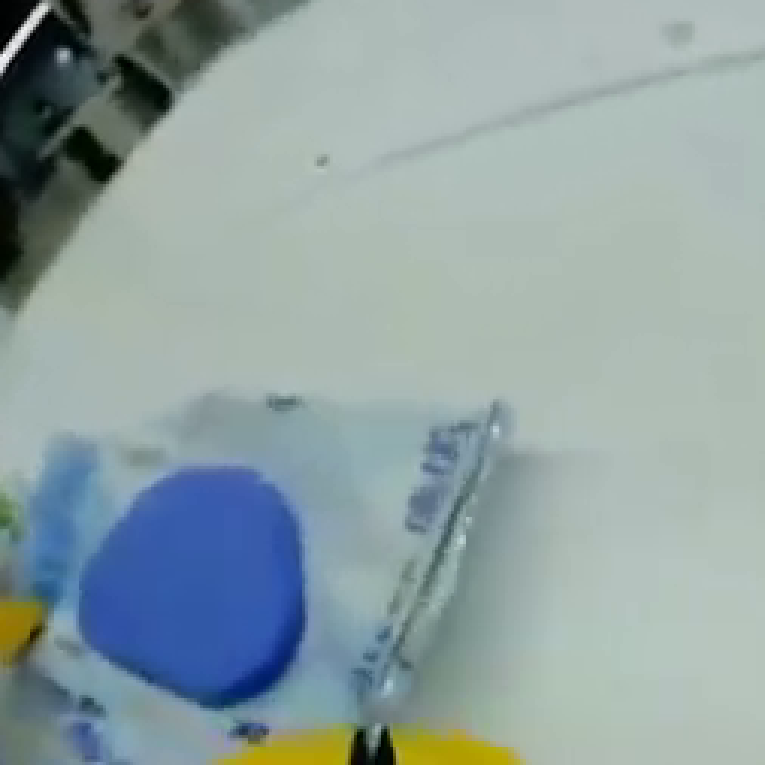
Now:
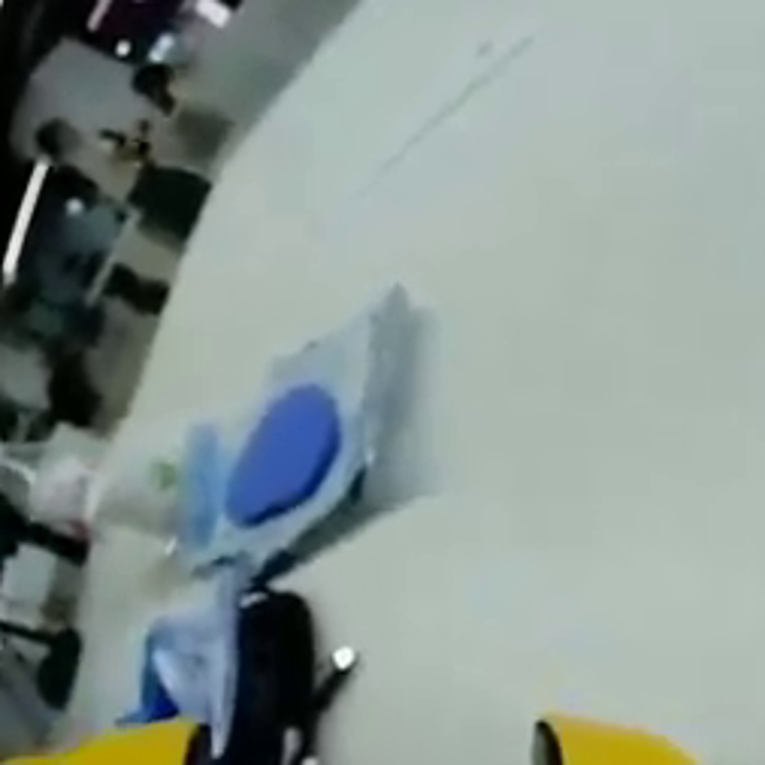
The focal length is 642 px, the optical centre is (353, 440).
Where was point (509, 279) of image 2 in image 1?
[743, 518]
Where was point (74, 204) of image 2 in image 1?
[63, 52]
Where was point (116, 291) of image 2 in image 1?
[71, 152]
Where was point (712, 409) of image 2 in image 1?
out of view
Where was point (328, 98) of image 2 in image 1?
[385, 15]
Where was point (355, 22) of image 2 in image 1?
out of view
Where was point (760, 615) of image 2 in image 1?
out of view
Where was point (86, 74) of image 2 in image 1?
out of view
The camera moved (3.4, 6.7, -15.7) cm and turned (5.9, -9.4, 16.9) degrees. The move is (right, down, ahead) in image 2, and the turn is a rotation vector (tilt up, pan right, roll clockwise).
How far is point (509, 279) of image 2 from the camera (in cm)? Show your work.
In image 1: (743, 518)
Lens distortion: too large to triangulate
Estimated depth: about 25.4 cm
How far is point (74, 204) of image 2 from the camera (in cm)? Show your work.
In image 1: (63, 52)
Lens distortion: too large to triangulate
Estimated depth: about 390.2 cm
